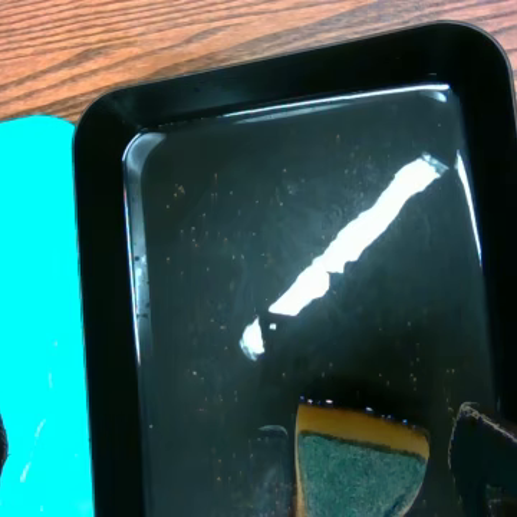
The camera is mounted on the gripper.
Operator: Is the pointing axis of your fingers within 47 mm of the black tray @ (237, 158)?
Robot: yes
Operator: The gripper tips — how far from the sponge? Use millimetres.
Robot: From the fingertips, the distance to the sponge comes to 124 mm.
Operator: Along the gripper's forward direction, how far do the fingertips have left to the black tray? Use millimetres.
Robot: For the fingertips to be even with the black tray, the arm must advance 163 mm.
